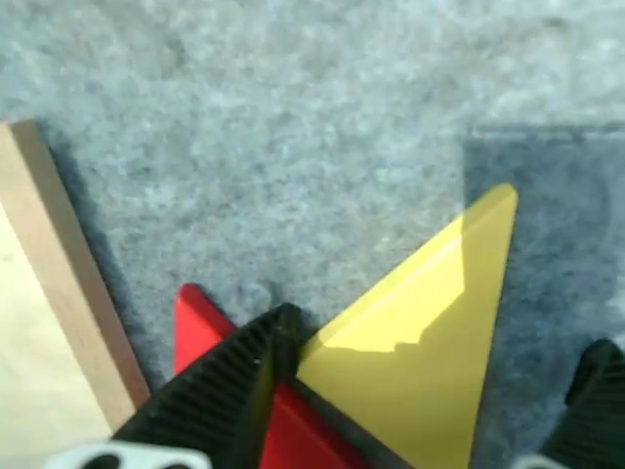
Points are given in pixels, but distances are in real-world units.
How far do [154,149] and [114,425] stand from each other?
7.7 centimetres

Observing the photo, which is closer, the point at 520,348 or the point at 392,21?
the point at 392,21

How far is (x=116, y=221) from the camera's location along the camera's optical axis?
10.5 centimetres

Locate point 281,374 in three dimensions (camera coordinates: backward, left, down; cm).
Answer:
(-10.8, 1.0, 3.4)

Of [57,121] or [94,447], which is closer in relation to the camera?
[94,447]

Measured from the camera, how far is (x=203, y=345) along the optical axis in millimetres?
109

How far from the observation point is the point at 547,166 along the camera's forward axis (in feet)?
0.319

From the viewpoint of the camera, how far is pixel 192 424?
0.081 m

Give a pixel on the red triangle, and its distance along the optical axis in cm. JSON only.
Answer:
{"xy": [200, 327], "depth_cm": 10.7}

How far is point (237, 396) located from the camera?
88 mm

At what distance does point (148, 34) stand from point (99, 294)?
0.200ft

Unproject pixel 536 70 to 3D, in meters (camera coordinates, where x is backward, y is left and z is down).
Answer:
(-0.089, -0.043, -0.033)

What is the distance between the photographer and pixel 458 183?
0.099 meters

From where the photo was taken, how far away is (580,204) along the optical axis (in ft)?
0.330

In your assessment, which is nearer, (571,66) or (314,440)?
(571,66)

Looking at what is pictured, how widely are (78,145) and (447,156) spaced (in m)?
0.082

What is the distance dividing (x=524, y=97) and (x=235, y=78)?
6.0cm

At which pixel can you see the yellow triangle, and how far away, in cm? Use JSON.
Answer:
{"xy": [430, 283], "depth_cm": 10.0}

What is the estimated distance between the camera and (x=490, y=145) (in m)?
0.096
